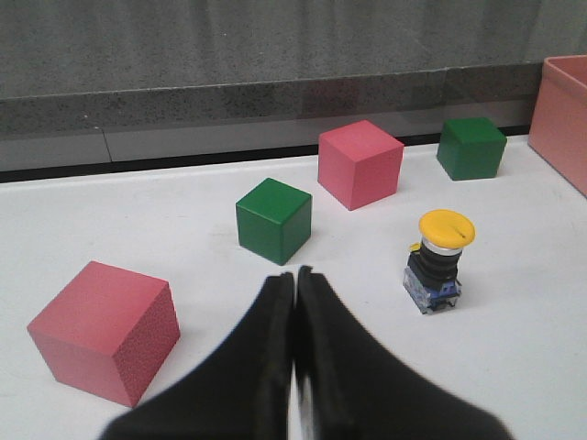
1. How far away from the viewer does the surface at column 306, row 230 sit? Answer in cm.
40.8 cm
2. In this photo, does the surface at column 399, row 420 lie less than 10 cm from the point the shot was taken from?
yes
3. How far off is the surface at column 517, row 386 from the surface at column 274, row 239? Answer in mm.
202 mm
